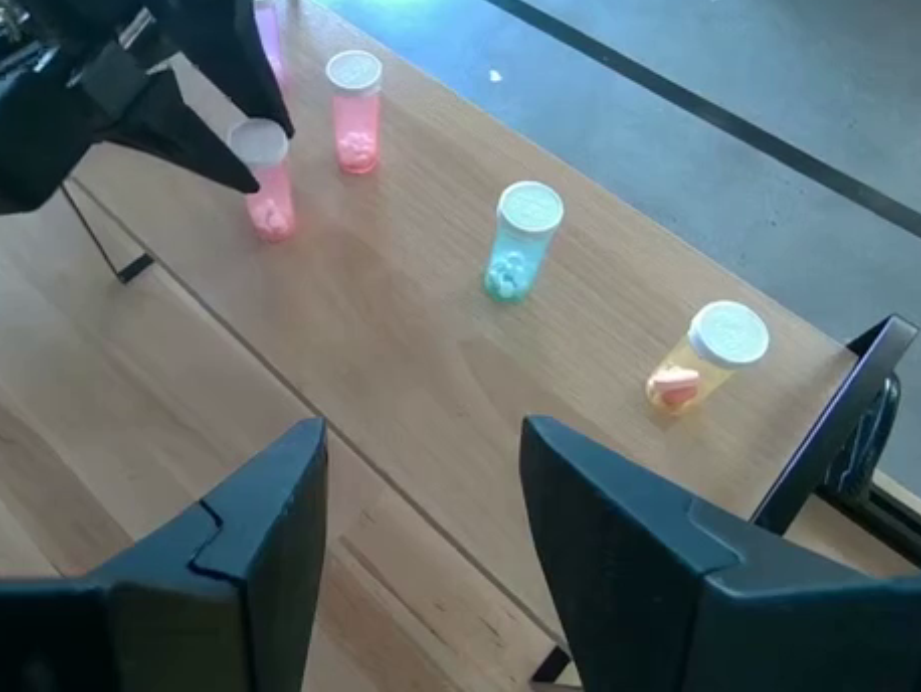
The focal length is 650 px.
The arm brings its fingertips to the pink bottle located at (268, 180) by translating the gripper 61 mm to the left, 15 mm up and 219 mm forward.
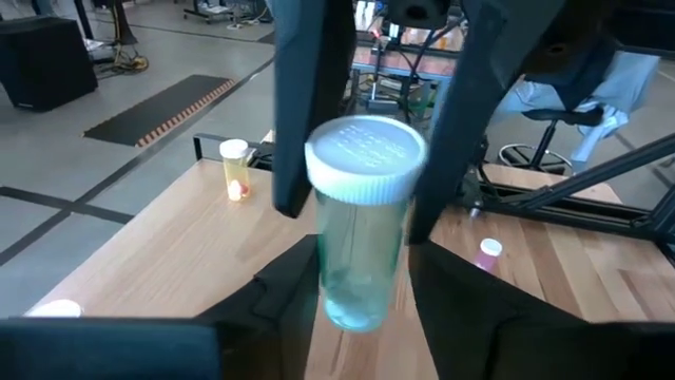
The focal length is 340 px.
The arm brings its fingertips to the pale green bottle located at (363, 221) by translating the gripper 4 mm to the left, 20 mm up and 21 mm back.
